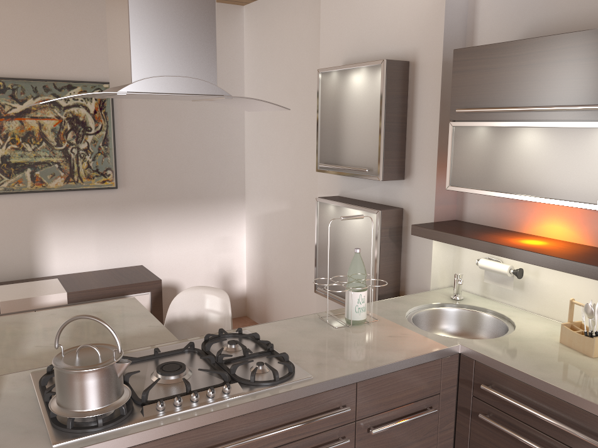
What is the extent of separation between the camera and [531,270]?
2482 mm

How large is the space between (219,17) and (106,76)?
1055 mm

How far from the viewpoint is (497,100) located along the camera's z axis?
2189 mm

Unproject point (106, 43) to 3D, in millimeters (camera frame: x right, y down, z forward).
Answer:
(-1426, -1337, 4131)

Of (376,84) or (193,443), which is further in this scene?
(376,84)

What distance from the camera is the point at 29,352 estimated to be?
2378 millimetres

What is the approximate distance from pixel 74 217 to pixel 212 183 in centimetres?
114

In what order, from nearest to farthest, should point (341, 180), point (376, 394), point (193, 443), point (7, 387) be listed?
1. point (193, 443)
2. point (7, 387)
3. point (376, 394)
4. point (341, 180)

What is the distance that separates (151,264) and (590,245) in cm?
334

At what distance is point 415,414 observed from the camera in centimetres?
206

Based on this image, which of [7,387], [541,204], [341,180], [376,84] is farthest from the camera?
[341,180]

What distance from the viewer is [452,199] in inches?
111

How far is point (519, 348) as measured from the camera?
210cm

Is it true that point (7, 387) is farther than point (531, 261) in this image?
No

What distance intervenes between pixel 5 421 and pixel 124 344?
0.93 m

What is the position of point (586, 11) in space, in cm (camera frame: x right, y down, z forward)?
(112, -83, 218)

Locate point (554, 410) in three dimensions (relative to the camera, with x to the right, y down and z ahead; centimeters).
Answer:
(83, 60, 180)

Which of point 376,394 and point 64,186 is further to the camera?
point 64,186

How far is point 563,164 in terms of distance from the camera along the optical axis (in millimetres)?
1981

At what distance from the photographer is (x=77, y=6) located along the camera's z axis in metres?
3.99

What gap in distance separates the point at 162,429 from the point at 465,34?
7.24ft

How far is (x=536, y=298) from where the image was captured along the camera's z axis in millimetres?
2475

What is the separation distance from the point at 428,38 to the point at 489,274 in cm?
117
